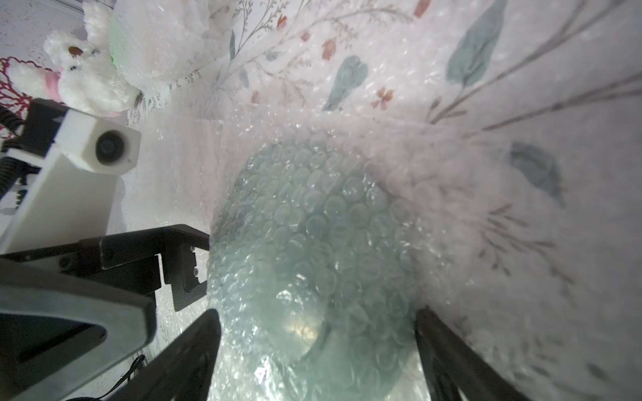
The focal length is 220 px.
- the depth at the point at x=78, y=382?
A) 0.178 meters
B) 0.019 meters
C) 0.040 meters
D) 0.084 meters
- D
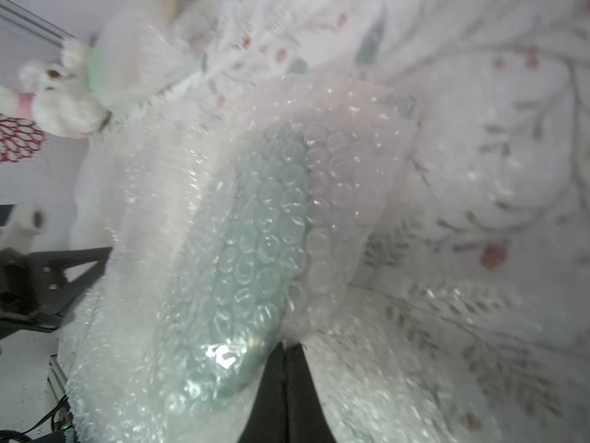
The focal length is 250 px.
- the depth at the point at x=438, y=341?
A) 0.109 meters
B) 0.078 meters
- A
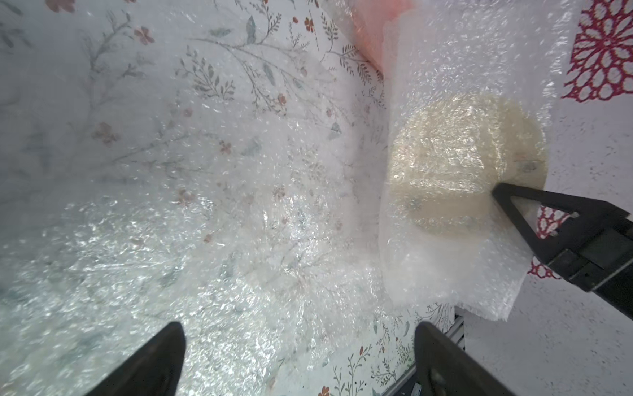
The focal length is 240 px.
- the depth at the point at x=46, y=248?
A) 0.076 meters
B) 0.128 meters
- B
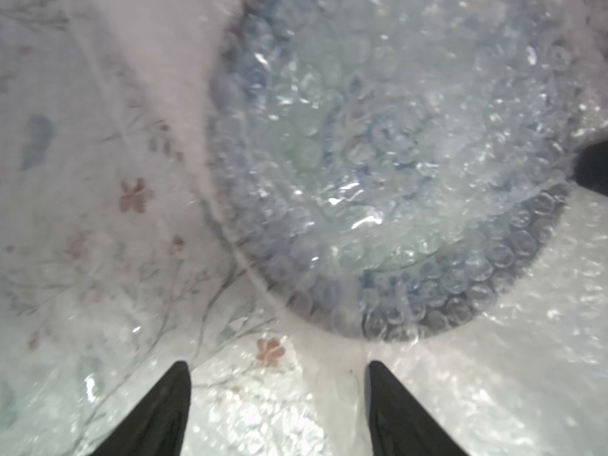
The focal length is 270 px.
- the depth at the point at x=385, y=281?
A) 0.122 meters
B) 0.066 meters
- A
